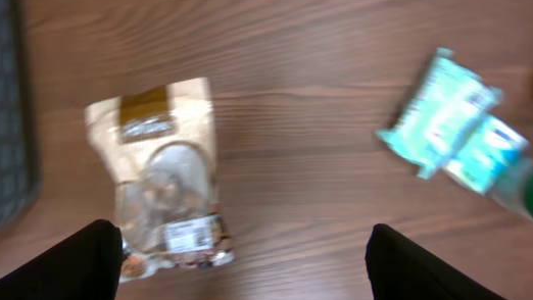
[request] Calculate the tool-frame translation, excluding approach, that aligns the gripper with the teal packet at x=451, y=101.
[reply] To line the gripper up with the teal packet at x=451, y=101 in its own frame, it should move 228 millimetres to the right and 65 millimetres down.
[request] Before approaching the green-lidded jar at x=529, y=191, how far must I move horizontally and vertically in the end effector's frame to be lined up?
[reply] The gripper should go 273 millimetres to the right and 123 millimetres down.
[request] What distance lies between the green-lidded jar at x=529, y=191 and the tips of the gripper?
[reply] The gap is 350 millimetres.
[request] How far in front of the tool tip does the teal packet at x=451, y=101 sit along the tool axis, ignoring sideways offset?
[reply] 260 millimetres.
